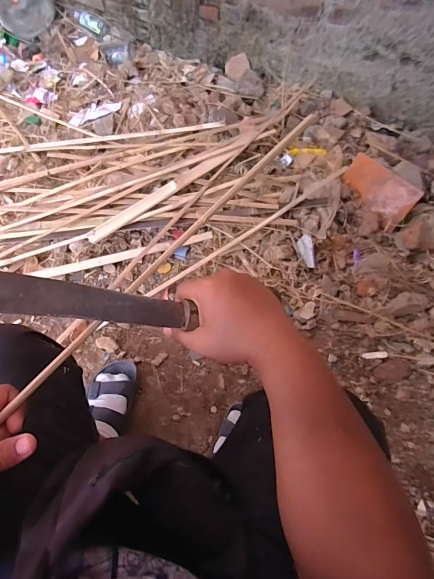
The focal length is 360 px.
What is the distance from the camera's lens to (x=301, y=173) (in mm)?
1095

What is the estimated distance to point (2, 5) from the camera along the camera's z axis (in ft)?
4.35

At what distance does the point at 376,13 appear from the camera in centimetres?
104.5

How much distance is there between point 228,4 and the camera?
115.8cm

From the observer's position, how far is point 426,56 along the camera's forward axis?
107.7cm

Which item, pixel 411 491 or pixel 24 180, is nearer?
pixel 411 491

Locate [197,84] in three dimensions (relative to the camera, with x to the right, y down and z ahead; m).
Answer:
(-0.071, -0.707, 1.235)

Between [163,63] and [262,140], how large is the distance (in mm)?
543

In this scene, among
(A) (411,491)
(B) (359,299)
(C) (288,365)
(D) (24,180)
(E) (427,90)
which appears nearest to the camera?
(C) (288,365)

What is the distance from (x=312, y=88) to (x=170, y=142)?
0.54 m

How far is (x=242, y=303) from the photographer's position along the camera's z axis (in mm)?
348

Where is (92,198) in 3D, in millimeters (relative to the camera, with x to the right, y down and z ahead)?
(-352, -255, 990)

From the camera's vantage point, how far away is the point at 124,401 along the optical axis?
2.516ft

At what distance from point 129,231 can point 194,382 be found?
0.45m

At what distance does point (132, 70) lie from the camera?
128.7 cm

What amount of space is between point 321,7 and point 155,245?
85.9 cm

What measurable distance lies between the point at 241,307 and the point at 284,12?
1.18 meters

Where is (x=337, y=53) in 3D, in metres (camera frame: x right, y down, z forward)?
(0.375, -0.740, 1.155)

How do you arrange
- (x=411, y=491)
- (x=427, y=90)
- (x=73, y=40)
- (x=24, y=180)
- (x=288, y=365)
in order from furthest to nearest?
(x=73, y=40) > (x=427, y=90) > (x=24, y=180) > (x=411, y=491) > (x=288, y=365)

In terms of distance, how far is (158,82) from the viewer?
4.117 feet

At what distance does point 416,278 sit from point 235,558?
82.6 centimetres

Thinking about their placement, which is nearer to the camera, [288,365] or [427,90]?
[288,365]
